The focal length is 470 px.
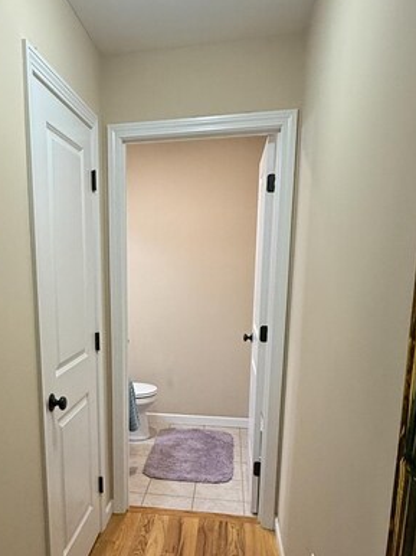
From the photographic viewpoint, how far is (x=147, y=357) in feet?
13.7

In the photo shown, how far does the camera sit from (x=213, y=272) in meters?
4.16

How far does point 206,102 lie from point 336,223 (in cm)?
119

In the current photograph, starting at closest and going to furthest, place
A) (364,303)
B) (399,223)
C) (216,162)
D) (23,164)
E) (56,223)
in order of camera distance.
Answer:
(399,223)
(364,303)
(23,164)
(56,223)
(216,162)

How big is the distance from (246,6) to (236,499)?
2.53 metres

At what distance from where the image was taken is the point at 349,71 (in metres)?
1.58

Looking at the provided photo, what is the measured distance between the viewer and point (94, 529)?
2163 millimetres

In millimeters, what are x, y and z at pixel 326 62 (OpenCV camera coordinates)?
(379, -721, 1938)

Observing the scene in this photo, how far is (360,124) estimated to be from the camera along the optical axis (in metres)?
1.40

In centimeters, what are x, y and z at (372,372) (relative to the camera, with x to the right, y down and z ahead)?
(35, 22, 110)

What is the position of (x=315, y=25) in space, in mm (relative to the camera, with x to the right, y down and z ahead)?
(382, -955, 2194)

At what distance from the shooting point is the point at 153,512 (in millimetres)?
2570

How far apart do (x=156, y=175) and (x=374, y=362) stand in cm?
334

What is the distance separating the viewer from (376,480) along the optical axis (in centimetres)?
99

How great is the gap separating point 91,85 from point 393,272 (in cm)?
183

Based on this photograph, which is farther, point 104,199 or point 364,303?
point 104,199

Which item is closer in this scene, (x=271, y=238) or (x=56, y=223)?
(x=56, y=223)

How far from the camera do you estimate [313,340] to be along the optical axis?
1856 mm

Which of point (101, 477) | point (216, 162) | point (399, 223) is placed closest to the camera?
point (399, 223)

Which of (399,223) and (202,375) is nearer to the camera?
(399,223)

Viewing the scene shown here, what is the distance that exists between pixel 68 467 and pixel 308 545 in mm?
983

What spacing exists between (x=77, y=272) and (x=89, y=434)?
31.5 inches

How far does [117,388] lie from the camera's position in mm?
2485
